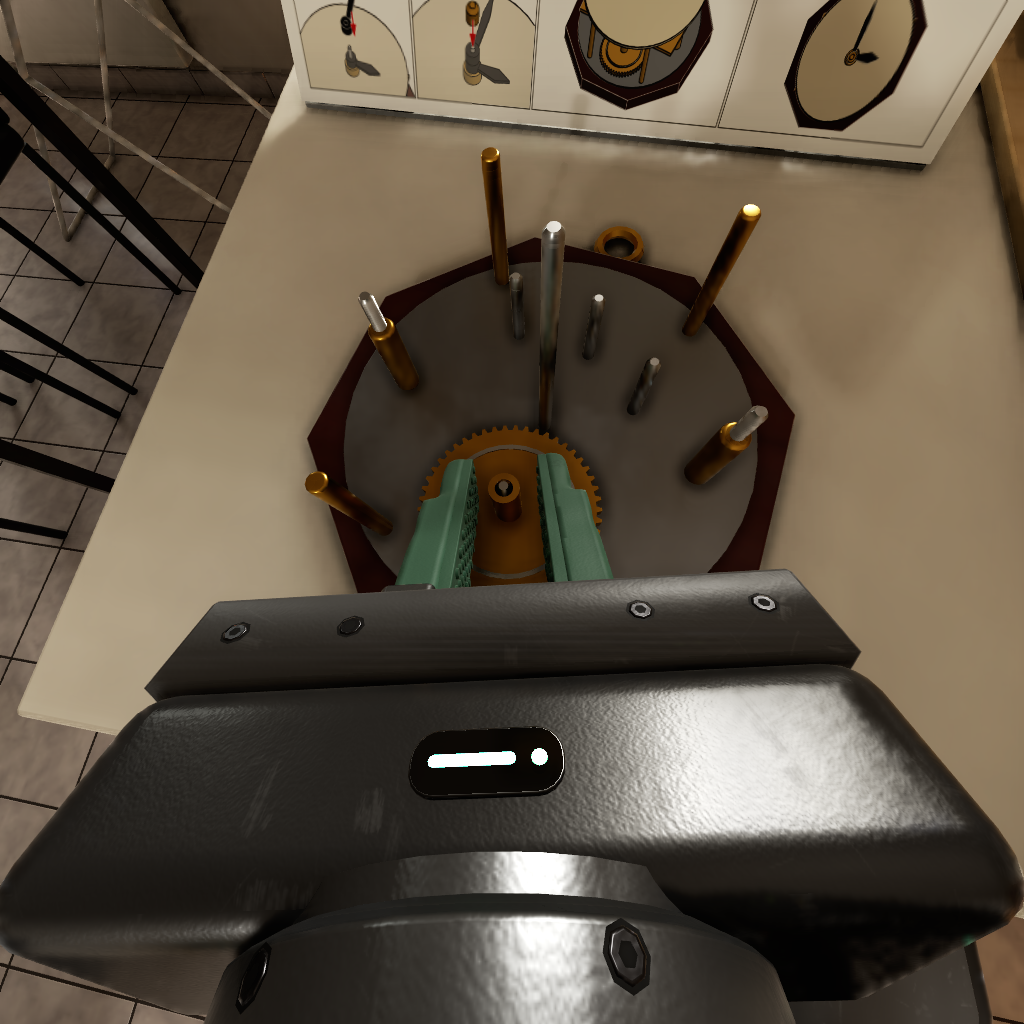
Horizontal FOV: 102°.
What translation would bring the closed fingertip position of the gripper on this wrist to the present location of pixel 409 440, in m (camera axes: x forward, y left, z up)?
(0.041, 0.049, 0.022)

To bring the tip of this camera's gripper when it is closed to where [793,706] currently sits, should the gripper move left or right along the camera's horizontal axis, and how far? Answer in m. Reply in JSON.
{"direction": "right", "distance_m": 0.039}

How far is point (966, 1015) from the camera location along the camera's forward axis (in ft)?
1.876

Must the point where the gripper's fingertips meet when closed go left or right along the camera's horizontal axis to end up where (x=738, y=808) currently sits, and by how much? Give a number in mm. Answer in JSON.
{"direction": "right", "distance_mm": 27}

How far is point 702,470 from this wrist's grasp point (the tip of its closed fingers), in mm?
84

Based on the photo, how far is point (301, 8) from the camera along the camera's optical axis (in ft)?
0.875

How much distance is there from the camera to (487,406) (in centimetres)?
20.7

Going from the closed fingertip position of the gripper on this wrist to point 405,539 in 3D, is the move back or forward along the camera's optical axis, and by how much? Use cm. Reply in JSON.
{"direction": "forward", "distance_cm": 2.7}

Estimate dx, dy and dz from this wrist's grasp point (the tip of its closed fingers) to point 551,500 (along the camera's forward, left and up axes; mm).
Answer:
(-35, -14, -10)

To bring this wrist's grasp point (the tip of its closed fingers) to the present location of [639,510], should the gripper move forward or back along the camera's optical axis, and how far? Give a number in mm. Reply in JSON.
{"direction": "forward", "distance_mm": 25}

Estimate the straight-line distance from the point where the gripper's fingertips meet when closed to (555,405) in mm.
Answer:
62

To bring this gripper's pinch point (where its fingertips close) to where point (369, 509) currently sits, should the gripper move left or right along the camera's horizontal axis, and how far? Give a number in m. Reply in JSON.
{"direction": "left", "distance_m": 0.055}

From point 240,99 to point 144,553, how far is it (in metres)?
2.243

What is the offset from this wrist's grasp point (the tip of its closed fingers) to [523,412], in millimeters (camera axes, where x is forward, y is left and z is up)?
(42, -8, 36)

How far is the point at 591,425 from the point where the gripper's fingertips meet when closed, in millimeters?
63

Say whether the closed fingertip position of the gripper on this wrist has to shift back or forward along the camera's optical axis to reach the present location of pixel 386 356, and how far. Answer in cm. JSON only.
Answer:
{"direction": "forward", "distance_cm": 2.2}

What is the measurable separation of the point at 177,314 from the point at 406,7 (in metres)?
1.471

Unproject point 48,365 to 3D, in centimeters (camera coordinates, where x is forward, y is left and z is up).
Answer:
(127.3, 143.3, 45.3)

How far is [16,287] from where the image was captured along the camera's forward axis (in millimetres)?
1367

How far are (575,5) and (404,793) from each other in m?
0.384
